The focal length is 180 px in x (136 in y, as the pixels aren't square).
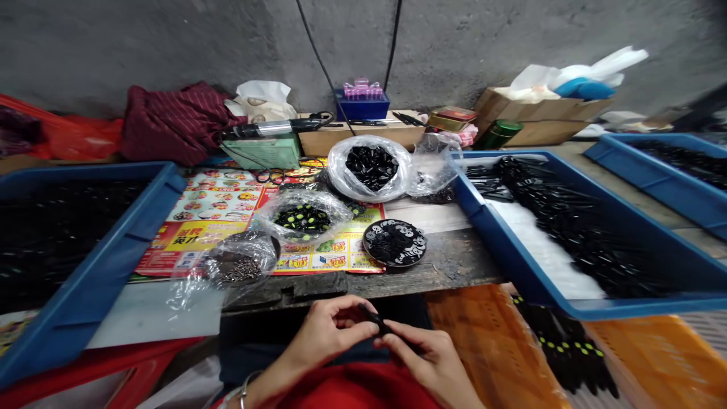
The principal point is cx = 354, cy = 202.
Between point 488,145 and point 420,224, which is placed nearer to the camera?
point 420,224

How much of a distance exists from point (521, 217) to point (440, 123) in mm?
389

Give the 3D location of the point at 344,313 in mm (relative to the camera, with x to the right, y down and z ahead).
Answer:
(-15, 217, 263)

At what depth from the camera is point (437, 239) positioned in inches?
14.30

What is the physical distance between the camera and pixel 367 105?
0.445m

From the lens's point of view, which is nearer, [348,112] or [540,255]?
[540,255]

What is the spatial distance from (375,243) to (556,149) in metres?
0.751

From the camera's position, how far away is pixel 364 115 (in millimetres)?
463

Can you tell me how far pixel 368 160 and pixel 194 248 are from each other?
41.3cm

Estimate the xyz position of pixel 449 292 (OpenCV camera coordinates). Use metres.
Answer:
(0.321, 0.404, 0.606)

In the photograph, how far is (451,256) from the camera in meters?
0.339

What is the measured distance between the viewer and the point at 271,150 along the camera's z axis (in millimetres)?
419

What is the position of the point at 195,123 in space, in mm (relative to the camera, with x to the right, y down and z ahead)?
(-320, -209, 356)

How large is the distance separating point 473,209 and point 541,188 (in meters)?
0.175

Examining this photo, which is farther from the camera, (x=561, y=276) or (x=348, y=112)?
(x=348, y=112)

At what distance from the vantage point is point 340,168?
364mm

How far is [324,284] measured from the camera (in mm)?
281

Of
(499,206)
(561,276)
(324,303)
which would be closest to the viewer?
(324,303)

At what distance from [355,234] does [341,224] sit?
0.135ft

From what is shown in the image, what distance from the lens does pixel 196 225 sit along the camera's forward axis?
362mm

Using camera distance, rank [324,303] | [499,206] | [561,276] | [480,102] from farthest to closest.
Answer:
[480,102], [499,206], [561,276], [324,303]

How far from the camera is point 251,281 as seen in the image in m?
0.286

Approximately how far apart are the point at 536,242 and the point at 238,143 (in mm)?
690
